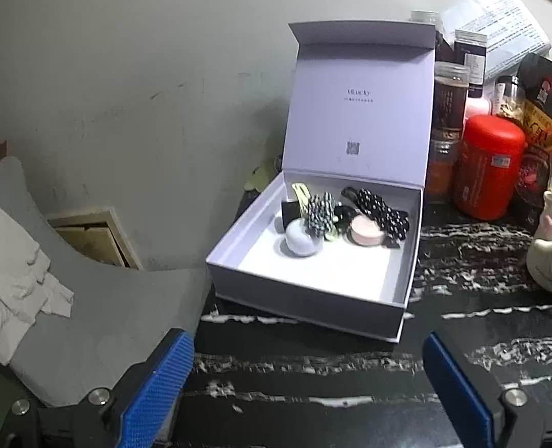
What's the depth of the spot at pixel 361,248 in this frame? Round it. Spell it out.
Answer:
Forty-two centimetres
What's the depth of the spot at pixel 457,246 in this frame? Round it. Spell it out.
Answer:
Forty centimetres
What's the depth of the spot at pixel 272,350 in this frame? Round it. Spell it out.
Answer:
Thirty-two centimetres
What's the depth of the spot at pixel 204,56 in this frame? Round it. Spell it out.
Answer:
Fifty-seven centimetres
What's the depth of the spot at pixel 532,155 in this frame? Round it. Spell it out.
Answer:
Thirty-seven centimetres
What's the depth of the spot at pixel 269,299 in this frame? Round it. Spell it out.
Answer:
Thirty-five centimetres
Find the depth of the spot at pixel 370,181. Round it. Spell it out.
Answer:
Forty-five centimetres
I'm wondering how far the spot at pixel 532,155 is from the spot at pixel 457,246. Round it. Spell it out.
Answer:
Twenty-one centimetres
